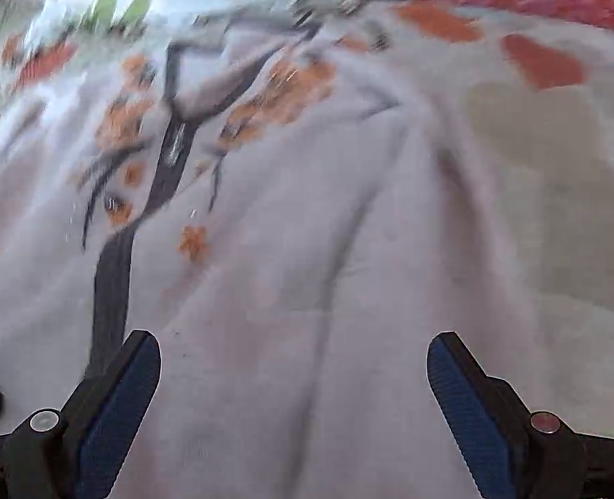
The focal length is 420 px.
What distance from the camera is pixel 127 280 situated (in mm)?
197

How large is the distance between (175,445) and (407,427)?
3.91 inches

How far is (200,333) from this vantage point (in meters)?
0.18

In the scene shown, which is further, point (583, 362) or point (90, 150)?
point (90, 150)

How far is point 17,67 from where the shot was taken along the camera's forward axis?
39.4 cm

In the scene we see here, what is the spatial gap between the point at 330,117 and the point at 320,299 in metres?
0.13

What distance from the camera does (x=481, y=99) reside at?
0.920 ft

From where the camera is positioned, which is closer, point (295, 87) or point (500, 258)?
point (500, 258)

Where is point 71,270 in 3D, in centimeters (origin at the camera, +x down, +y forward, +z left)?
(1.5, 22.3, 14.2)

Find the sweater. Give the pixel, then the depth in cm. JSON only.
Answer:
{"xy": [267, 299], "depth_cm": 19.2}

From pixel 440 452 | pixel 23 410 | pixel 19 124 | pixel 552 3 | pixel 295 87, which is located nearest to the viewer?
pixel 440 452

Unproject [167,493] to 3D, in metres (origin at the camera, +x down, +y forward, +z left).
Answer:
(0.106, 0.150, 0.059)

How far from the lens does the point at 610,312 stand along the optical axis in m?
0.19

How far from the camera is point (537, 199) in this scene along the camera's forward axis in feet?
0.76

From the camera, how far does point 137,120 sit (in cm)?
30.3

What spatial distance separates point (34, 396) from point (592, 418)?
287 millimetres

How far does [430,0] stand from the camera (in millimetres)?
430

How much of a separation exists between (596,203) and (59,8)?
0.60m
